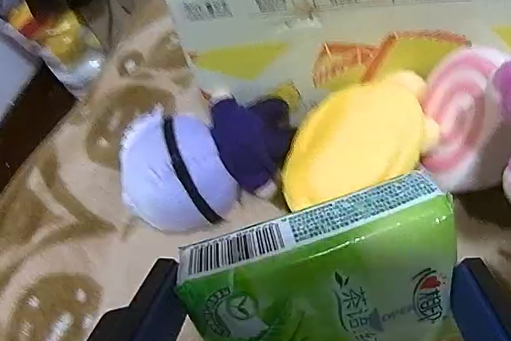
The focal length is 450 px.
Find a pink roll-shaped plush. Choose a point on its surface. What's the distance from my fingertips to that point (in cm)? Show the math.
Where the fingertips would meet: at (319, 264), depth ≈ 13.1 cm
Pink roll-shaped plush: at (477, 141), depth ≈ 20.5 cm
Forward = object depth - fingertip depth = 20.5 - 13.1 = 7.4 cm
Right of the fingertips ≈ 7.5 cm
Down from the fingertips ≈ -3.8 cm
Distance = sqrt(forward^2 + right^2 + down^2) = sqrt(7.4^2 + 7.5^2 + (-3.8)^2) = 11.2 cm
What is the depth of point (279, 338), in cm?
10.4
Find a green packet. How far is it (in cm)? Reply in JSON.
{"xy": [303, 302], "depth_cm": 10.4}
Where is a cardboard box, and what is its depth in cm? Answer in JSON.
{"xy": [299, 0], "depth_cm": 23.0}
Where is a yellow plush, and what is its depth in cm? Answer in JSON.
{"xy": [368, 135], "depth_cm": 21.0}
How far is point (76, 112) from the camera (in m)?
0.374
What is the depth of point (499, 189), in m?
0.256
